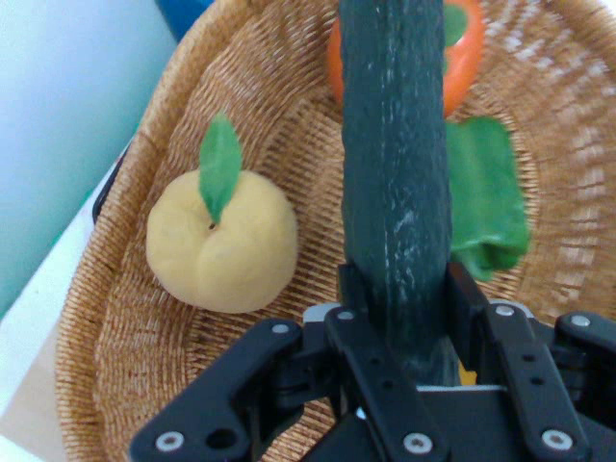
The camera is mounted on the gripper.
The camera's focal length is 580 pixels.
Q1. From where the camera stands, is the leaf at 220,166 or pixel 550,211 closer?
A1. leaf at 220,166

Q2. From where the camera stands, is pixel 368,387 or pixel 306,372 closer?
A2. pixel 368,387

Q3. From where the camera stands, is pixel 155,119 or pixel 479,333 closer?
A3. pixel 479,333

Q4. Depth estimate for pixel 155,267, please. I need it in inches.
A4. 11.5

